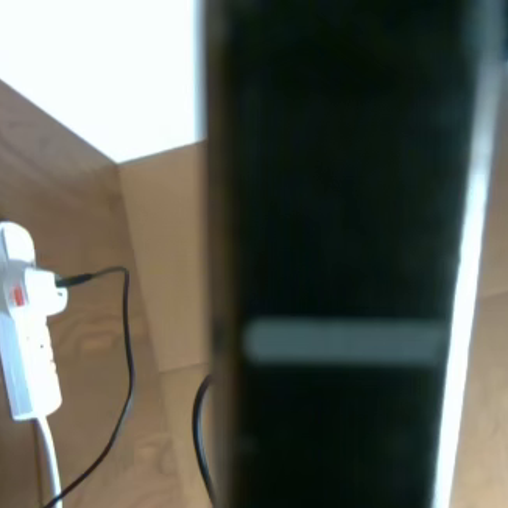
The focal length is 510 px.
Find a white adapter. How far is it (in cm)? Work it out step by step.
Position in the image: (25, 295)
Endpoints: (14, 222), (50, 412)
Size in the image = √((50 - 14)² + (412 - 222)²) = 193 px
Actual size ≈ 20.8 cm
Depth = focal length · actual size / size in the image = 510 · 20.8 / 193 = 55.0 cm
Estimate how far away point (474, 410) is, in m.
0.91
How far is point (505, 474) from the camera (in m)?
0.90
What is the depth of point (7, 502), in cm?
47.8
